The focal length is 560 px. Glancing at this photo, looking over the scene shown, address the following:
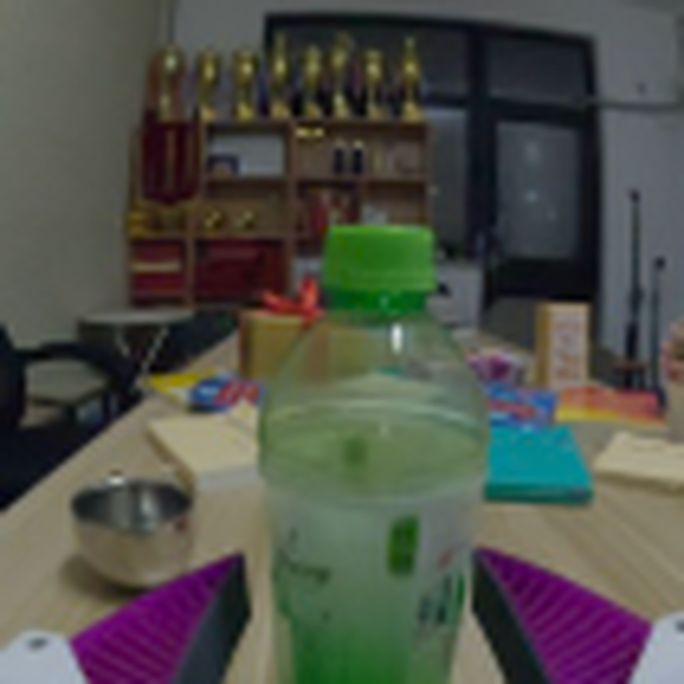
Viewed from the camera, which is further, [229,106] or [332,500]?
[229,106]

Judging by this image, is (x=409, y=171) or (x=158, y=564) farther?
(x=409, y=171)

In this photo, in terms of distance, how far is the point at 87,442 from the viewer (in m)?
1.364

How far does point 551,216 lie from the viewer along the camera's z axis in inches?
135.32

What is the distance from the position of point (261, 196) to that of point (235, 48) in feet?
3.485

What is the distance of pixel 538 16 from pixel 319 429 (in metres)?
4.094

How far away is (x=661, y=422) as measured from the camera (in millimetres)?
664

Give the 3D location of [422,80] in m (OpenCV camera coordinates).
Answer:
(0.489, -1.626, 3.220)

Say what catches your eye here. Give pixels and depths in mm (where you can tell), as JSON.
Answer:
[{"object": "round metal bowl", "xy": [132, 506], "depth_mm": 334}, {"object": "clear plastic bottle", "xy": [371, 525]}]

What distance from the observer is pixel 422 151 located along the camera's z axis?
10.385 feet

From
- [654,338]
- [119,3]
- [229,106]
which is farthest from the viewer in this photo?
[654,338]

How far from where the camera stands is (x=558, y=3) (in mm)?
3244

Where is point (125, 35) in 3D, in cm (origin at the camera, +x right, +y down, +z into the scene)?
(-122.5, -170.2, 264.2)

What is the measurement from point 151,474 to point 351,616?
1.418 ft

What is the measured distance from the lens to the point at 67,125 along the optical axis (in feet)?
7.388

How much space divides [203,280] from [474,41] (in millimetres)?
2333

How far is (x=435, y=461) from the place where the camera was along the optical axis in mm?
126

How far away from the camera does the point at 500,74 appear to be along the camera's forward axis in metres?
3.319
